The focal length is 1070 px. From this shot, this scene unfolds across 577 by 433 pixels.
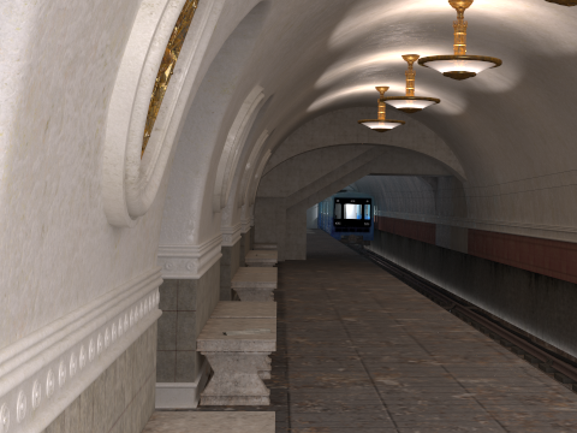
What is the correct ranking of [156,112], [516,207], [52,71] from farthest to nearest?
[516,207]
[156,112]
[52,71]

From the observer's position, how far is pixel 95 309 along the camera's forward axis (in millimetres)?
3657

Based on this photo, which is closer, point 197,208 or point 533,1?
point 197,208

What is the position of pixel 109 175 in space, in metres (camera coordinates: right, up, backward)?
(-0.57, 0.14, -3.51)

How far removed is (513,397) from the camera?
872 cm

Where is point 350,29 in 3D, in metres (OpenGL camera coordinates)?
(0.74, 2.24, -12.67)

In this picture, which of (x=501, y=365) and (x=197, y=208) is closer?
(x=197, y=208)

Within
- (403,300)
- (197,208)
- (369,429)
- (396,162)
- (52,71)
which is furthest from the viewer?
(396,162)

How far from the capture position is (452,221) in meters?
30.2

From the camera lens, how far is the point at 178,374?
830cm

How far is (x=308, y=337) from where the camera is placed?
41.2ft

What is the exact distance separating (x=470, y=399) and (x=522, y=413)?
0.63 metres

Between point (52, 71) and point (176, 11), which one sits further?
point (176, 11)

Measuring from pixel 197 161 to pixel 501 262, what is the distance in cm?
1627

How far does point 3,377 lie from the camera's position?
2.46 m

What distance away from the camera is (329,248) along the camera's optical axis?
121ft

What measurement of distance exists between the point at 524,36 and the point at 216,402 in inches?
297

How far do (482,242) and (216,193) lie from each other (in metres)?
17.1

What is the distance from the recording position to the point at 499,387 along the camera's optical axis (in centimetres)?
917

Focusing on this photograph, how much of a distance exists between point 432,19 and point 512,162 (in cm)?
796

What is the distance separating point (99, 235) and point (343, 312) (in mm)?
11996

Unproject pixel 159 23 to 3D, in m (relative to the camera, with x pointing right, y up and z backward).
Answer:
(-0.40, 0.60, -3.35)

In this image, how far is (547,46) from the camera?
45.0ft
